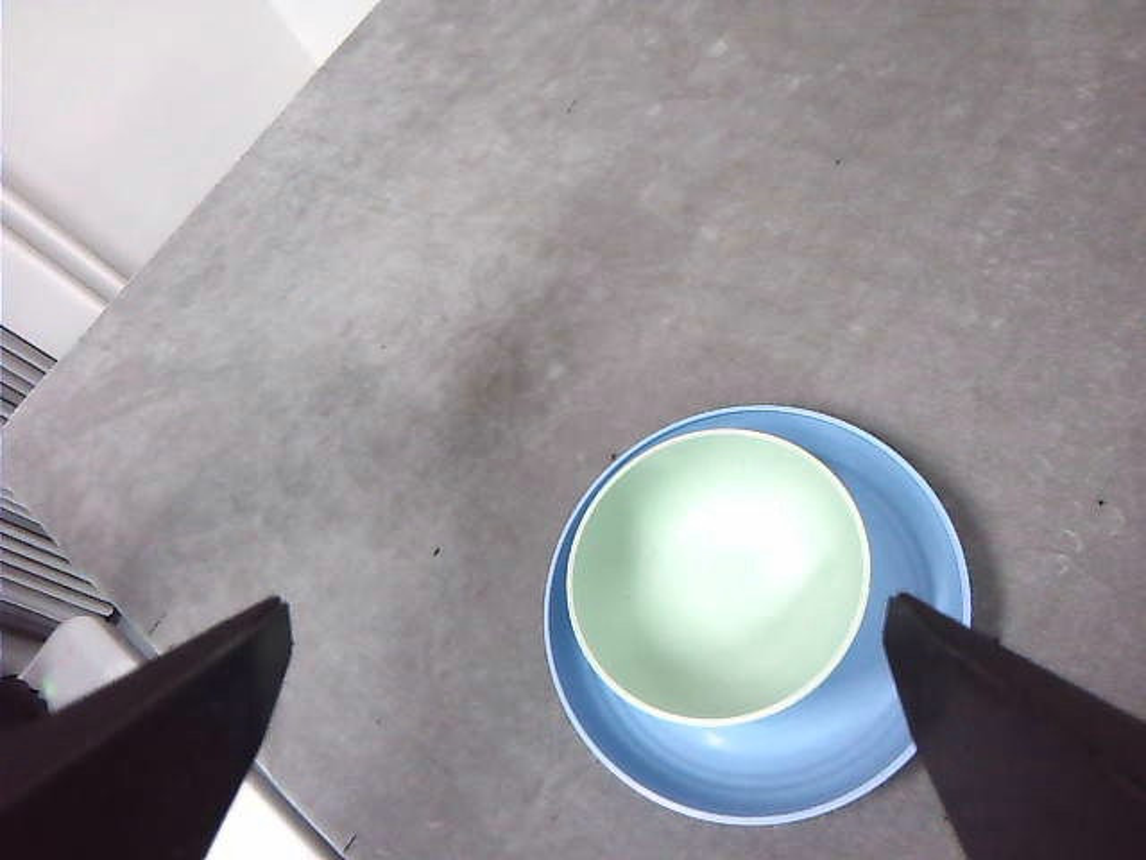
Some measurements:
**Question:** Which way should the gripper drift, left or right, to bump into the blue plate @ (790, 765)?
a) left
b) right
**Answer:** b

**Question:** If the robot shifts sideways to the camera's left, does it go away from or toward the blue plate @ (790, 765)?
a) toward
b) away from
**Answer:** b

